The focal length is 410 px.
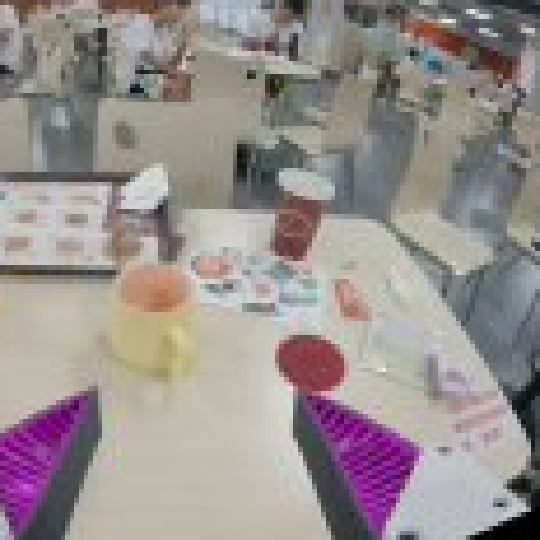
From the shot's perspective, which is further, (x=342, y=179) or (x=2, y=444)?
(x=342, y=179)

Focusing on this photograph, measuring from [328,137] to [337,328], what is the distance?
1604 mm

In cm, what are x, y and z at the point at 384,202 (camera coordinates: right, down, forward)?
(86.5, -48.9, 294.2)

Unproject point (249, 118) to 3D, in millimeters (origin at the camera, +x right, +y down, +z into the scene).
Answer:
(-83, -709, 1825)

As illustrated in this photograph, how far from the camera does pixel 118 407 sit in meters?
0.378

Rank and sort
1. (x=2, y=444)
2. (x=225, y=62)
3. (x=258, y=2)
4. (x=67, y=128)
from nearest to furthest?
(x=2, y=444), (x=225, y=62), (x=67, y=128), (x=258, y=2)

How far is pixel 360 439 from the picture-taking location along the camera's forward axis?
0.118 meters

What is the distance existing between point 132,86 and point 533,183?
2.436m

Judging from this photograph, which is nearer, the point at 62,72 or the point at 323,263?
the point at 323,263

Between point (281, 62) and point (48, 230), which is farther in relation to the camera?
point (281, 62)

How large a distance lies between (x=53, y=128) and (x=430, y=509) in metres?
3.531

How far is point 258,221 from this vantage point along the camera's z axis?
0.735m

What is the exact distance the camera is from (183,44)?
2405 mm

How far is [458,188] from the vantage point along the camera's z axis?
359.3 cm

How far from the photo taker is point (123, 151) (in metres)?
0.854

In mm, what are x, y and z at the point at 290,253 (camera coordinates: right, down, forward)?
(34, -26, 653)

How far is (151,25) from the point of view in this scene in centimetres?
216.0

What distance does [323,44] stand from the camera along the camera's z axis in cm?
494.8

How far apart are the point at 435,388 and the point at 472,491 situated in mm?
445

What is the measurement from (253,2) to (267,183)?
6049 millimetres

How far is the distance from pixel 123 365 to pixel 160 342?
6.5cm

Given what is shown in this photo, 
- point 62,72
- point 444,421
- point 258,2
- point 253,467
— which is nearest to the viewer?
point 253,467

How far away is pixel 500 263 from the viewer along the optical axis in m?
2.626
